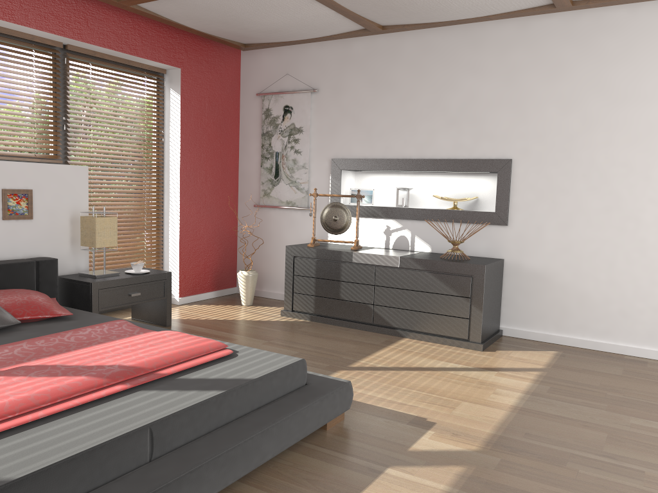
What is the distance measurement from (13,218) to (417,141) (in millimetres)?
3052

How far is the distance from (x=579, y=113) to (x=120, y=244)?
3757 mm

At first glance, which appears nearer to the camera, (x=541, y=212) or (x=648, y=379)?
(x=648, y=379)

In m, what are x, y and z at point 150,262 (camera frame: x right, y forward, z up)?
(-1.60, 5.10, -0.14)

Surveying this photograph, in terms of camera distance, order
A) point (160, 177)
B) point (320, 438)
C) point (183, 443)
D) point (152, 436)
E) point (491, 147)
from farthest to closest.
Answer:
point (160, 177) > point (491, 147) > point (320, 438) > point (183, 443) > point (152, 436)

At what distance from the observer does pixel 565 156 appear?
4.15 metres

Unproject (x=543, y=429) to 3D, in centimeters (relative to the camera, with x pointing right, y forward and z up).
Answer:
(101, 268, -86)

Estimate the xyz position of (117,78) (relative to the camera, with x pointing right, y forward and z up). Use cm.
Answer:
(-173, 466, 137)

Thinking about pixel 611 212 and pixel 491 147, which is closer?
pixel 611 212

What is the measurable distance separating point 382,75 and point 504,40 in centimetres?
103

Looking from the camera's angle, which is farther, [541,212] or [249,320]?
[249,320]

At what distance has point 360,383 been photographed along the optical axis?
3.23 meters

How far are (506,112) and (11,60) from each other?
11.7ft

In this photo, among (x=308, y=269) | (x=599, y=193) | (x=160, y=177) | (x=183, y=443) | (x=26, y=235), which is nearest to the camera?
(x=183, y=443)

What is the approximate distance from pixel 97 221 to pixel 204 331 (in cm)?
110

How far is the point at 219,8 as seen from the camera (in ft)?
13.2

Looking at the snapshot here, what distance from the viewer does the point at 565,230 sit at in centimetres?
419

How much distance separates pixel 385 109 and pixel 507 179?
3.98 ft

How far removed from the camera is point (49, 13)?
393 cm

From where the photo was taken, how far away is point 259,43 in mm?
5142

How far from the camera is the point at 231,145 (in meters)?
5.63

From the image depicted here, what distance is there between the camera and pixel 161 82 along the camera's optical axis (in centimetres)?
508

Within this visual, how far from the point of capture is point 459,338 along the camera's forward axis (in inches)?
161
